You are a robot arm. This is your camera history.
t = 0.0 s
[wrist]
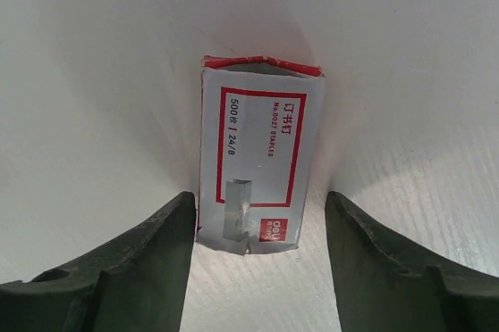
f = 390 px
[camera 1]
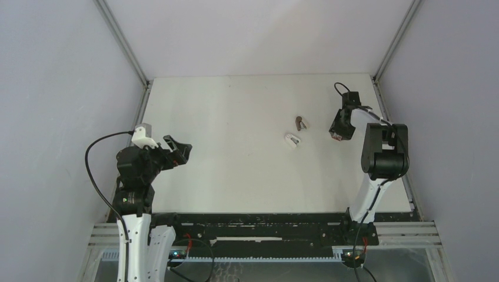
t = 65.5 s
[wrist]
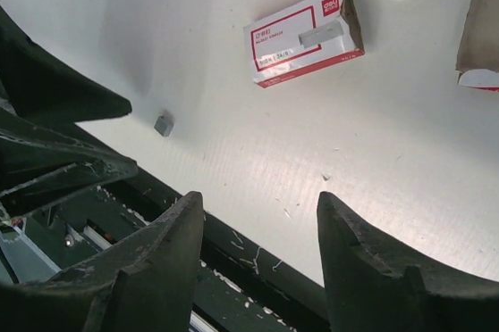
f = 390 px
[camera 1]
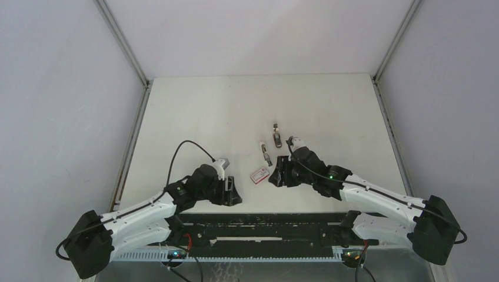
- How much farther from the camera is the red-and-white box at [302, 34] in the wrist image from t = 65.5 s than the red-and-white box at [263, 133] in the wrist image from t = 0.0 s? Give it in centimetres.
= 9.2
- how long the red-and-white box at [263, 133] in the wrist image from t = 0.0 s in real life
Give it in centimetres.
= 7.1
